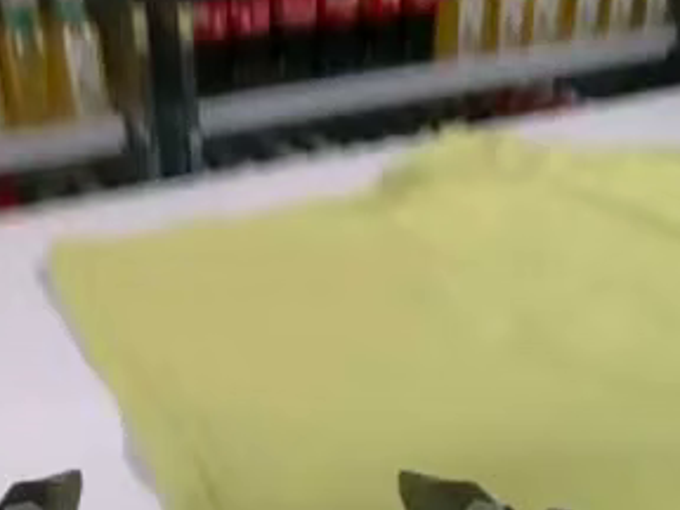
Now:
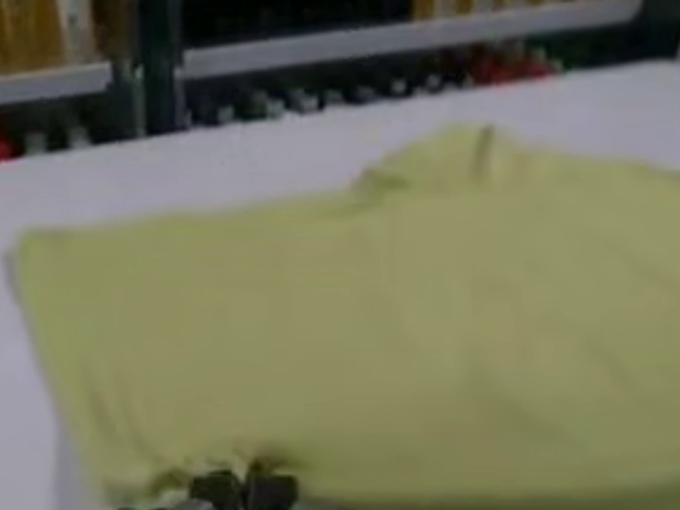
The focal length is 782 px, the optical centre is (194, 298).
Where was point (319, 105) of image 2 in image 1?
[343, 154]
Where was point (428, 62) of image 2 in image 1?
[454, 104]
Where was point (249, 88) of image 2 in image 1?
[271, 141]
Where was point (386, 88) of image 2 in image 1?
[411, 131]
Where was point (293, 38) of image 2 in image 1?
[313, 87]
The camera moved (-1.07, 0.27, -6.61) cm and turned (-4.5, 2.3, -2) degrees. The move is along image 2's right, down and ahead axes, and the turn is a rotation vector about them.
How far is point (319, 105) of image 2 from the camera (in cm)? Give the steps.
Same point in image 1: (343, 154)
Lens distortion: small
Without the rotation = (343, 154) rotated by (4.5, -2.3, 2) degrees = (319, 96)
Disparity in y = 96 - 105 = -9 px, too small to triangulate
Depth by eye ≈ 142.0 cm
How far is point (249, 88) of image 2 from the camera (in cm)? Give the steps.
Same point in image 1: (271, 141)
Lens distortion: small
Without the rotation = (271, 141) rotated by (4.5, -2.3, 2) degrees = (247, 79)
Disparity in y = 79 - 88 = -9 px, too small to triangulate
Depth by eye ≈ 143.0 cm
